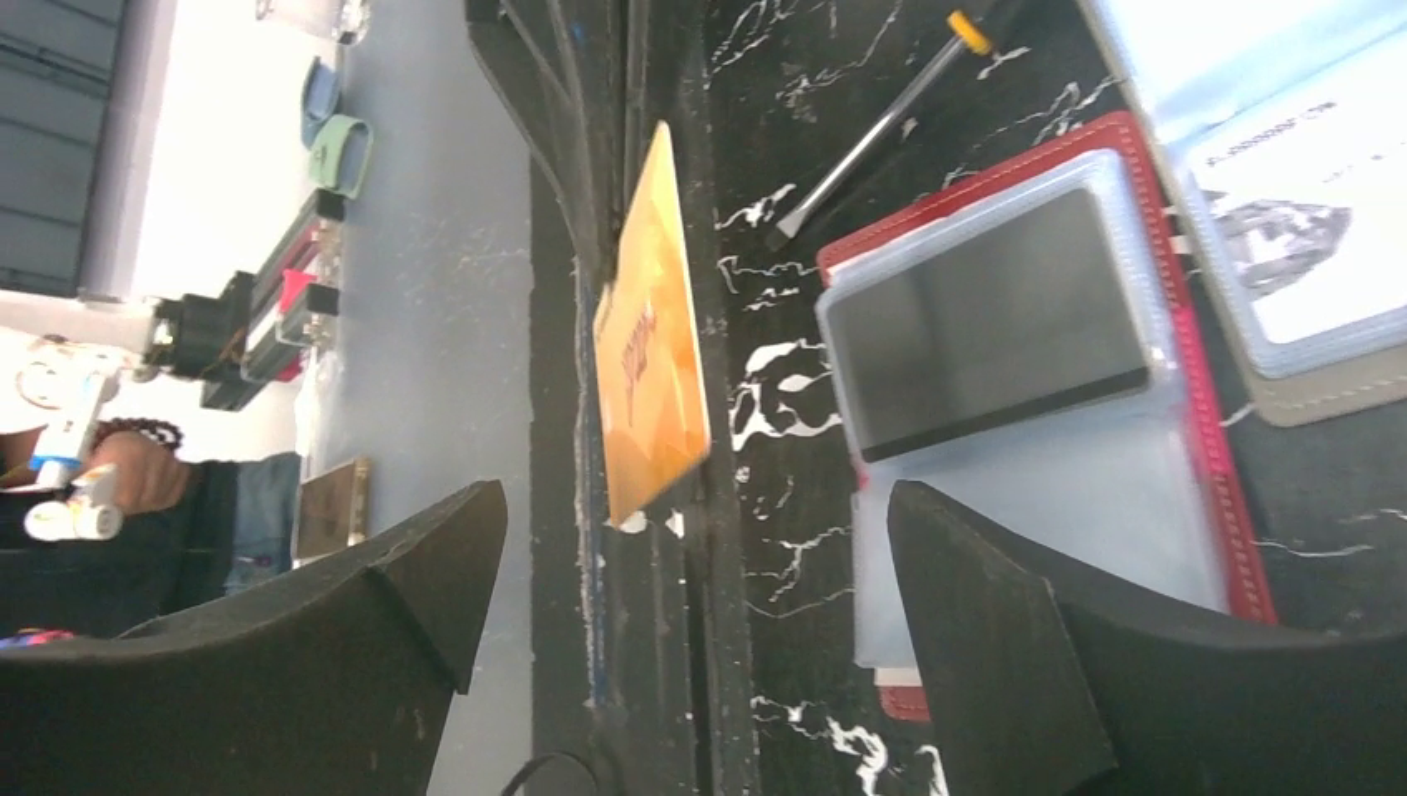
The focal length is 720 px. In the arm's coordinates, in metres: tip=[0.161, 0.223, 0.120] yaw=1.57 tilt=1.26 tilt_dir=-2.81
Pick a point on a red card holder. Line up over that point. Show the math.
Red card holder: at (1110, 133)
Where the gripper would land: (667, 490)
Error right in the picture ≈ 0.070 m
Error up in the picture ≈ 0.099 m
Picture right, in the arm's axes = (cos(yaw), sin(yaw)) = (cos(1.57), sin(1.57)) = (0.001, 1.000)
Picture up, in the arm's axes = (-sin(yaw), cos(yaw)) = (-1.000, 0.001)
Move = error right × picture right + error up × picture up = 0.070 × (0.001, 1.000) + 0.099 × (-1.000, 0.001) = (-0.099, 0.070) m
Goal = tip + move = (0.161, 0.223) + (-0.099, 0.070) = (0.062, 0.293) m
Length of the move = √((-0.099)² + 0.070²) = 0.121 m
Lined up before the move (within 0.02 m)? 0.121 ≥ 0.02, so no
